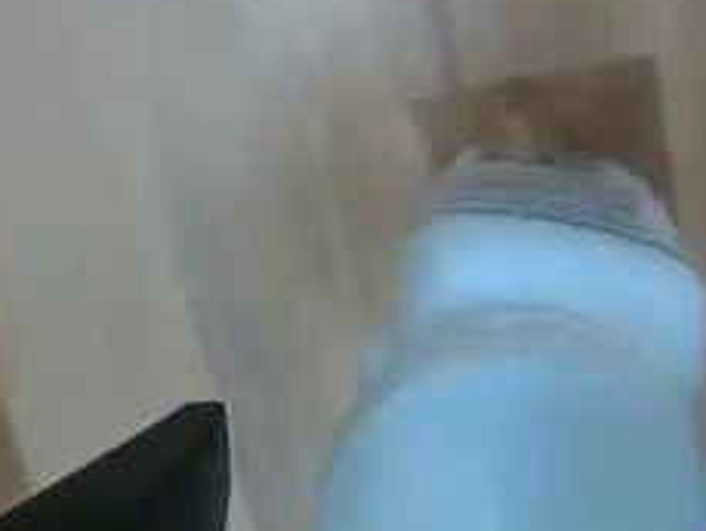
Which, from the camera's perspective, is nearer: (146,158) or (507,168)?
(507,168)

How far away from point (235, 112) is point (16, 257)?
5.2cm

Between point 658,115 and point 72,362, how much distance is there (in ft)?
0.382

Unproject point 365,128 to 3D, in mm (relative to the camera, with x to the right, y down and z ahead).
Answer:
(2, -23, 171)

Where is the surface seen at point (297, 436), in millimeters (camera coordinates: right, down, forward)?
(-10, 32, 188)

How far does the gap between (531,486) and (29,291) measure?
128mm

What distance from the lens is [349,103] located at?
0.170m

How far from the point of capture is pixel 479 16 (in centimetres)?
16.2

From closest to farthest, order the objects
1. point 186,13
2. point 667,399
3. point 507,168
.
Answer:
point 667,399, point 507,168, point 186,13

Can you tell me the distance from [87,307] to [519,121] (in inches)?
3.42

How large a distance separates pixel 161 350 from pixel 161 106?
4.5 centimetres

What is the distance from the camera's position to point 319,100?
171 mm

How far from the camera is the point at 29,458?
0.201 metres

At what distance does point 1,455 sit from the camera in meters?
0.202

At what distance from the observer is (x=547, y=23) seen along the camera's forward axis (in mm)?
160

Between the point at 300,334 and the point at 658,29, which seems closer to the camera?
the point at 658,29

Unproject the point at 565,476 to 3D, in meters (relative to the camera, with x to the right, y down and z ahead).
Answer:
(0.019, 0.019, 0.089)

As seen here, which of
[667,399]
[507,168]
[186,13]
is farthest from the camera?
[186,13]

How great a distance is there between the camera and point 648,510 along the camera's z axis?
8.9cm

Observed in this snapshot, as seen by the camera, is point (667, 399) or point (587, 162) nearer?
point (667, 399)

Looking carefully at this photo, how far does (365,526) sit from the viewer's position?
0.094 metres

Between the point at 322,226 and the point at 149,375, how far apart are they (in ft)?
0.148

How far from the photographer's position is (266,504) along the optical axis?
0.193 m
